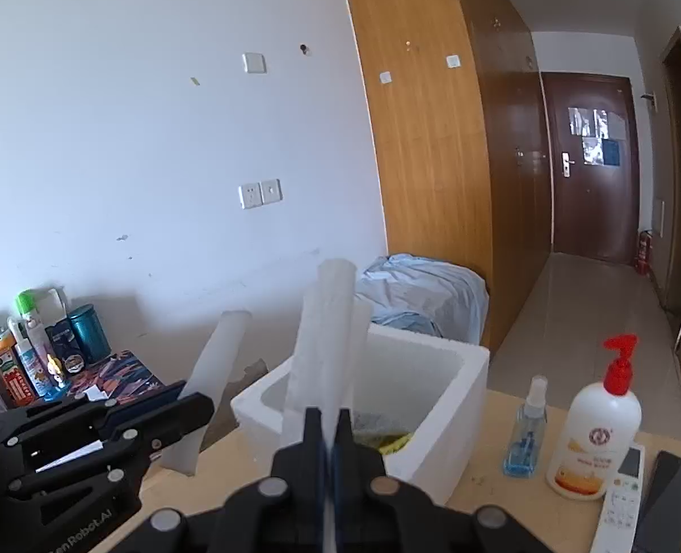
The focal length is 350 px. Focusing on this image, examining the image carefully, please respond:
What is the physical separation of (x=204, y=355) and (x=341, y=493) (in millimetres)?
136

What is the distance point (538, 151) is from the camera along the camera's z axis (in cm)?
253.4

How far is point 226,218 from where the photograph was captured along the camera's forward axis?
3.752 feet

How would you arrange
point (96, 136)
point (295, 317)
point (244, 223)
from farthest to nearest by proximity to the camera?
point (295, 317), point (244, 223), point (96, 136)

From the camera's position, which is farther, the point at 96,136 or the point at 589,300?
the point at 589,300

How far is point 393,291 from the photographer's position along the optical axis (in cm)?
153.0

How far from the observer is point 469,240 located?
158.5 centimetres

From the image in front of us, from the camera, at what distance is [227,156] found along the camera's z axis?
111.3 centimetres

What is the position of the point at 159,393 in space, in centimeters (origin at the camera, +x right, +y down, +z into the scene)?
(-9.4, 5.8, 15.5)

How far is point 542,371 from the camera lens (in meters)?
1.61

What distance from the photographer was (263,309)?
1.30 metres

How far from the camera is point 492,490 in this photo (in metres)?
0.31

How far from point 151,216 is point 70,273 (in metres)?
0.30

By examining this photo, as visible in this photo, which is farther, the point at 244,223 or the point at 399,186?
the point at 399,186

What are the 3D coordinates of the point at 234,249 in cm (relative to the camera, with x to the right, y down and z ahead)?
(-36.7, -10.1, 118.0)

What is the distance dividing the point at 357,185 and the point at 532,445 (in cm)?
148.7

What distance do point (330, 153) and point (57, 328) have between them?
49.43 inches

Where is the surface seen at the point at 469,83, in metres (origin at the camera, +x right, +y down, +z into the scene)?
(0.565, -0.876, 1.297)

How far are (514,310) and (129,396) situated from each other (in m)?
2.16

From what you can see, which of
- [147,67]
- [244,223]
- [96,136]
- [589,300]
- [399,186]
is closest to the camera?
[96,136]

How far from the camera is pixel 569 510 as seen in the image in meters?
0.25

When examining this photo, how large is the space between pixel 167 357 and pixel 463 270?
1308 mm

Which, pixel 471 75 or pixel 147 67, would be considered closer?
pixel 147 67
